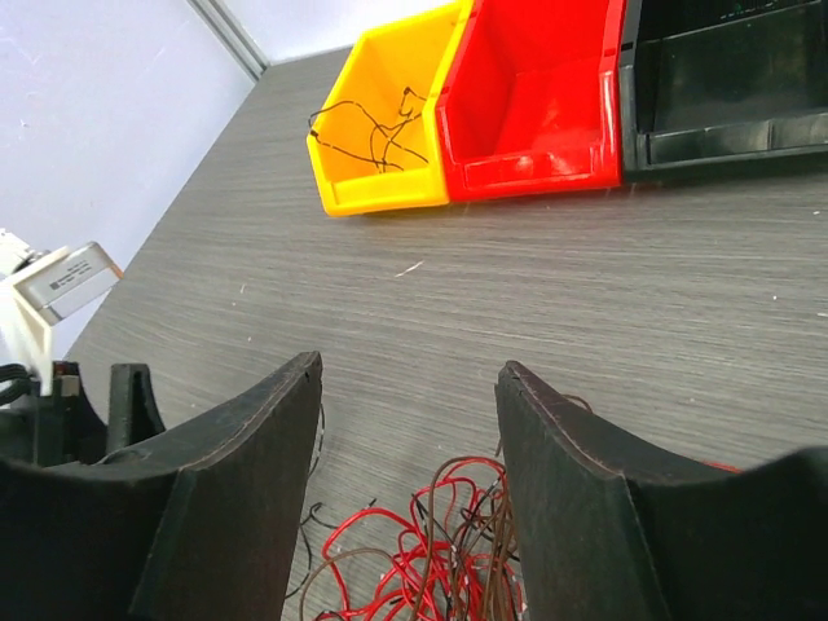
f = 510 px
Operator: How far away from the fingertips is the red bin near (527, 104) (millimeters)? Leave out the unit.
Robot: 350
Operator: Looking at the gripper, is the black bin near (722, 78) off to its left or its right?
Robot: right
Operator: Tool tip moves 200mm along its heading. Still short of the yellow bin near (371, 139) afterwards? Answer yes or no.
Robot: Yes.
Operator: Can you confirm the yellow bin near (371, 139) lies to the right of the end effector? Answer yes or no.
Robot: No.
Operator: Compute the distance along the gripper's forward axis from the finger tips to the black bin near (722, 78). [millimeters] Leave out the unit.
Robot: 262
